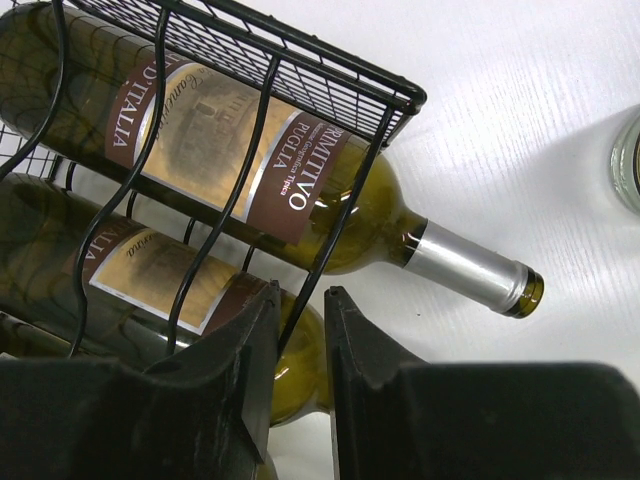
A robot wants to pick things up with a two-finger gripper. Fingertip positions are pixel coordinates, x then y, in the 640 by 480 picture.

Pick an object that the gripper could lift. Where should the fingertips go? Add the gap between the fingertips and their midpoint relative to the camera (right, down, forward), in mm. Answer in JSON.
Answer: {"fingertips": [[61, 282], [144, 310]], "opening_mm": 44, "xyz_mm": [-104, 24, 183]}

